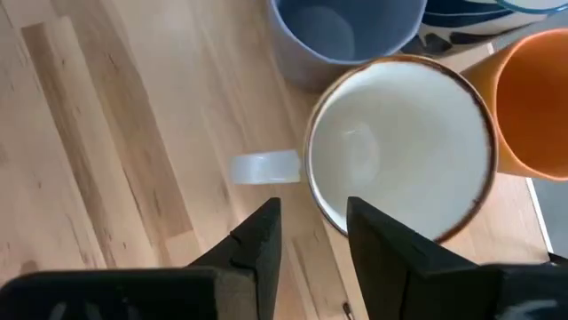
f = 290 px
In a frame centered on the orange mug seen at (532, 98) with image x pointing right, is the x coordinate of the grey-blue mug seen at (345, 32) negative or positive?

negative

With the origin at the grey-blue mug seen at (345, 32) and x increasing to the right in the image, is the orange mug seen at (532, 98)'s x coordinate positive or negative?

positive

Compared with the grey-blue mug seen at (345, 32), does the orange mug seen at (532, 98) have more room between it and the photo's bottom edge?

no

